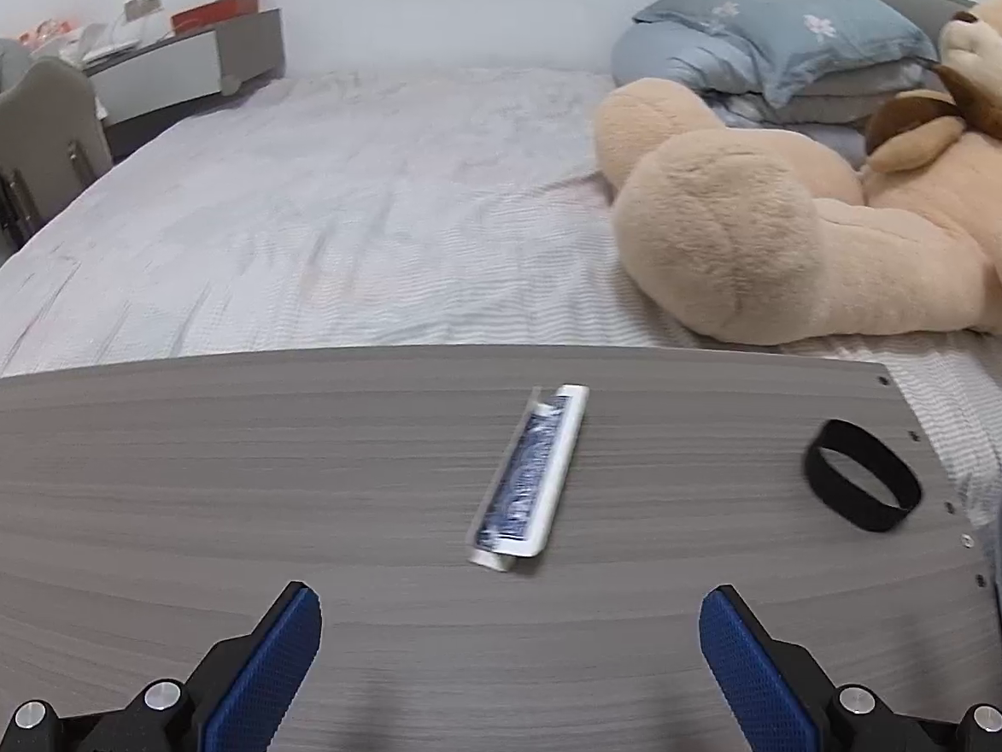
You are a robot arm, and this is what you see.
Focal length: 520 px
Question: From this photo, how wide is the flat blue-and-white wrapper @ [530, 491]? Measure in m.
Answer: 0.027m

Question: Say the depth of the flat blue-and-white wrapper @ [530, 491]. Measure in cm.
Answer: 19.6cm

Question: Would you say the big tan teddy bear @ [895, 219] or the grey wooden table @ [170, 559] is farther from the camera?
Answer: the big tan teddy bear

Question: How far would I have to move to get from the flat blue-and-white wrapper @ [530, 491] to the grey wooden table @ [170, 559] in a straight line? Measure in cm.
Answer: 15.5cm

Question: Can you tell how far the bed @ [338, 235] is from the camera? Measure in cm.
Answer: 54.2cm

